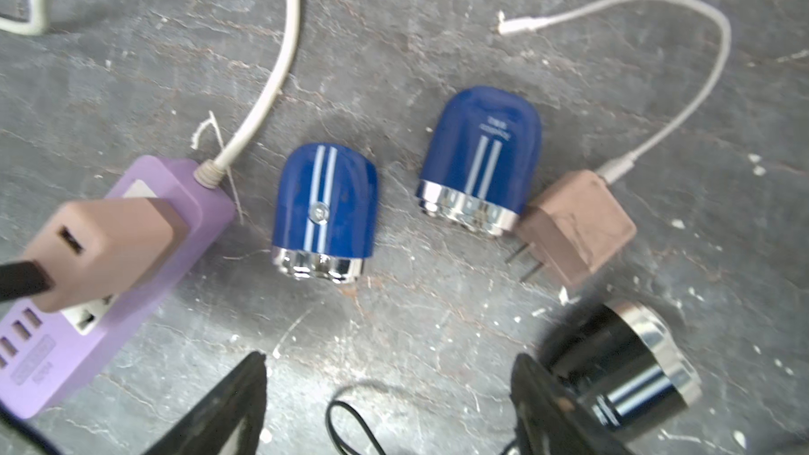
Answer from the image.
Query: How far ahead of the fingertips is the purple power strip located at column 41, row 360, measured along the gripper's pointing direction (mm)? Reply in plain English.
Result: The axial distance from the jaws to the purple power strip located at column 41, row 360 is 45 mm.
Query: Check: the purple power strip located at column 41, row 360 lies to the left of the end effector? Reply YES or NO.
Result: YES
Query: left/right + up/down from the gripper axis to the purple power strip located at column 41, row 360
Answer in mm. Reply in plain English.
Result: To line the gripper up with the purple power strip located at column 41, row 360 in its own frame, it should move 195 mm to the left and 62 mm down.
